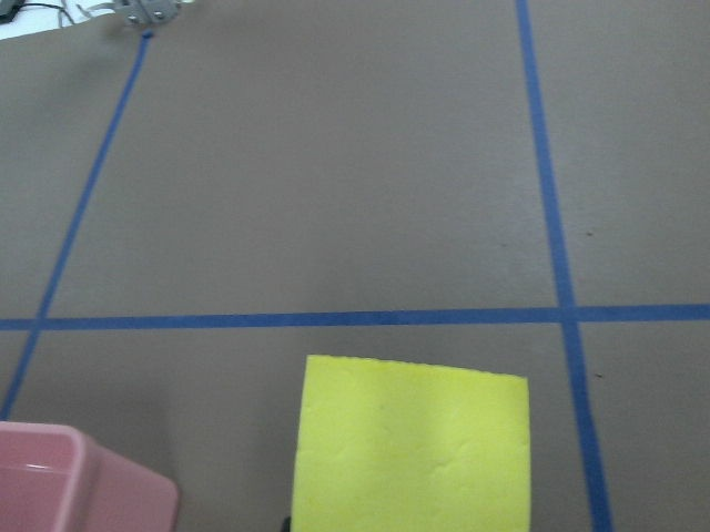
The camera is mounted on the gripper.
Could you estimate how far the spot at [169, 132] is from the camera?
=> 52.9cm
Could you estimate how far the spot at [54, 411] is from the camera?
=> 39.8cm
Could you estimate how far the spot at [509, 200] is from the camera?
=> 38.7cm
